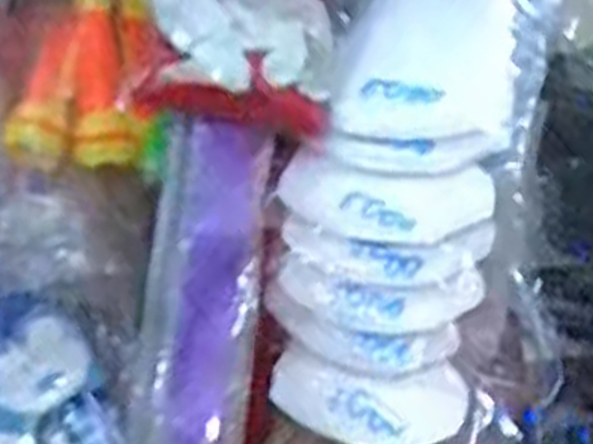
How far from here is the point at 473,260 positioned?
597 millimetres

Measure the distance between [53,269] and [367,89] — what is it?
0.198 metres

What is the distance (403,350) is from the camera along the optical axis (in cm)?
62.9

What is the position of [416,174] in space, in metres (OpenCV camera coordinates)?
(0.063, -0.025, 0.606)

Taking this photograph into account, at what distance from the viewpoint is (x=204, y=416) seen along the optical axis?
0.660 metres

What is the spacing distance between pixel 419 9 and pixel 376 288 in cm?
15.8

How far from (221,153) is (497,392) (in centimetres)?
20.0

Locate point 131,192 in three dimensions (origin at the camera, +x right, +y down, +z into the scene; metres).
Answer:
(-0.094, -0.017, 0.666)

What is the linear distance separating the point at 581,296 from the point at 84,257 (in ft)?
0.893

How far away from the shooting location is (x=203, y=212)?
0.658 metres

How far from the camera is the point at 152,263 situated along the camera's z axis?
2.146 ft

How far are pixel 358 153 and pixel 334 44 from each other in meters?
0.065

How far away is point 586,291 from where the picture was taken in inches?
24.12

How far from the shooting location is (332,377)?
65.1cm

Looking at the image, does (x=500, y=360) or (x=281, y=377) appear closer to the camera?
(x=500, y=360)

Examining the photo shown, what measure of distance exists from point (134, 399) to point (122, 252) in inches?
3.25

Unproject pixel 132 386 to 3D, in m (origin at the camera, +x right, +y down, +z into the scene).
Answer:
(-0.090, 0.091, 0.645)

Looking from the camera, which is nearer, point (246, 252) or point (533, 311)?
point (533, 311)

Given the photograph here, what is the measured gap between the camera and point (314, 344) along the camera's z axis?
66.0 cm

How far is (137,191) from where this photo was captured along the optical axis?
2.193ft
